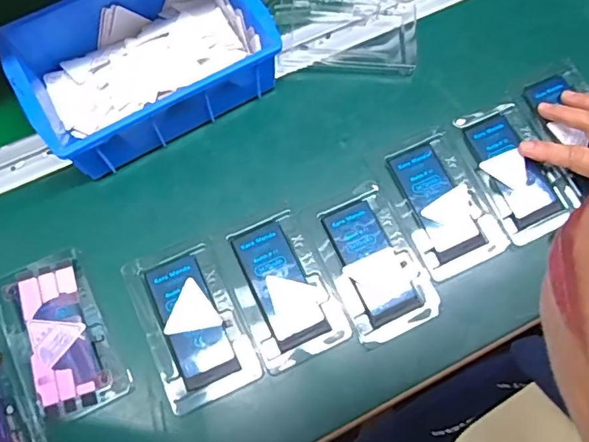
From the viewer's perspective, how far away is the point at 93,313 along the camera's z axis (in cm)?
42.5

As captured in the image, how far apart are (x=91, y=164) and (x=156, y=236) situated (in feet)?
0.26

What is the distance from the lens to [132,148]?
448 millimetres

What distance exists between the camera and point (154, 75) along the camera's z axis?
0.46 meters

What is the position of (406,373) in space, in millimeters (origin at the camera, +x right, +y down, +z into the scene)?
(89, 121, 414)

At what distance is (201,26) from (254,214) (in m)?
0.18

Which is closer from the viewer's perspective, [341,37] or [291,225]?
[291,225]

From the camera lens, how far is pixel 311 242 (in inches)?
17.46

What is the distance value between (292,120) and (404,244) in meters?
0.15

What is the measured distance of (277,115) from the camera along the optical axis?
1.575ft

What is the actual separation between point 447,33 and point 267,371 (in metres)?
0.35

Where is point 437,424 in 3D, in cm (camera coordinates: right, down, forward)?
(7.7, 11.0, 28.3)

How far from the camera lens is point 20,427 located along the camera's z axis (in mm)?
397

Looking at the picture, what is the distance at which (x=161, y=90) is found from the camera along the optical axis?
0.45 meters

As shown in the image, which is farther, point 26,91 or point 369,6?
point 369,6

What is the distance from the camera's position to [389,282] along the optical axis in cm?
43.2

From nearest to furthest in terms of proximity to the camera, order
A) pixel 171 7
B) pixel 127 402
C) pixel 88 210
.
pixel 127 402 → pixel 88 210 → pixel 171 7

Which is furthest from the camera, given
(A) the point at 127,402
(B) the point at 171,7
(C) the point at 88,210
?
(B) the point at 171,7

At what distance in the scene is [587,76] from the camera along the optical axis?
19.68 inches

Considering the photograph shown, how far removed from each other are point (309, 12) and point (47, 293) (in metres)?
0.34

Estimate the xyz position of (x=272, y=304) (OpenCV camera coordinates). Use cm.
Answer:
(-1.8, 6.7, 42.7)

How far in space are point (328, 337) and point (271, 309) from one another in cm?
5.0

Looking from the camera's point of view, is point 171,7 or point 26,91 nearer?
point 26,91
